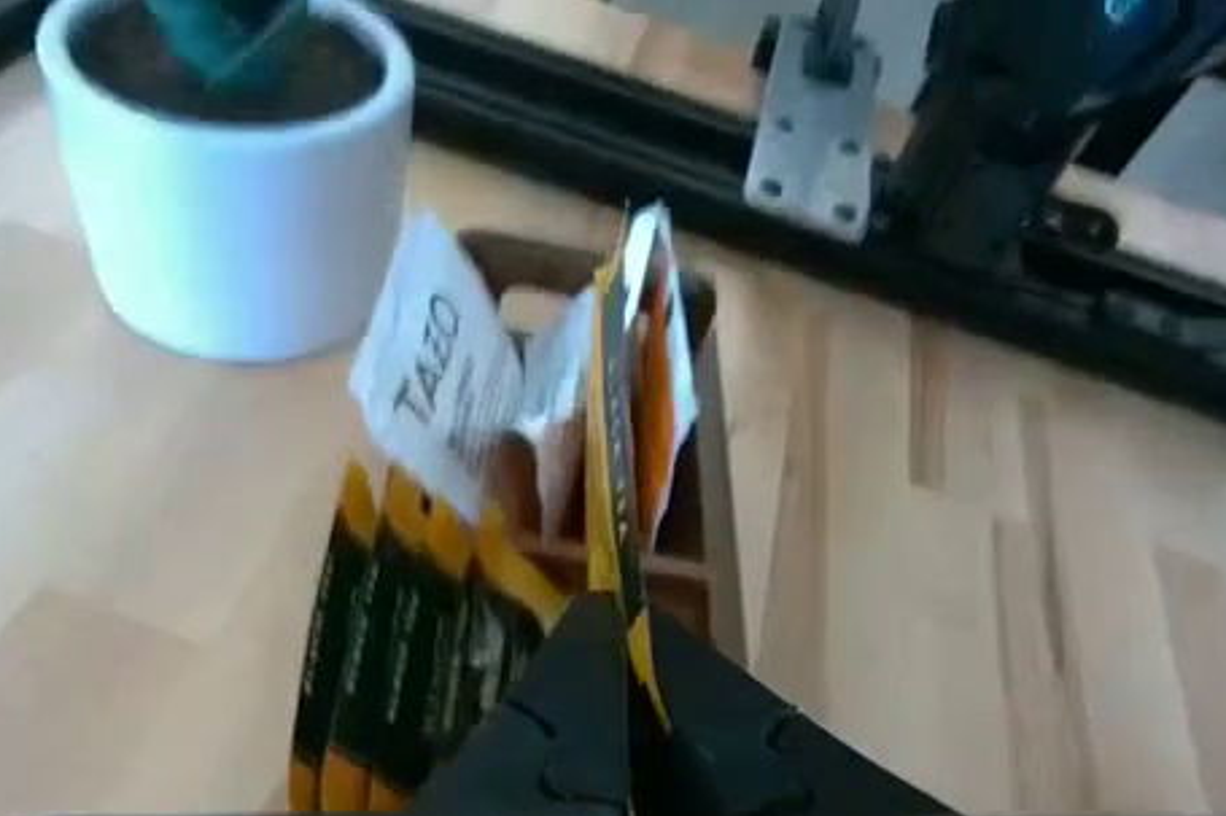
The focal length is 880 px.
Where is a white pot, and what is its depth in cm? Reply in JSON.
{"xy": [241, 211], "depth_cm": 22.4}
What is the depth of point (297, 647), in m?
0.212
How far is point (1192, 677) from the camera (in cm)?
26.4
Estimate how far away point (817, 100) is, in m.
0.388
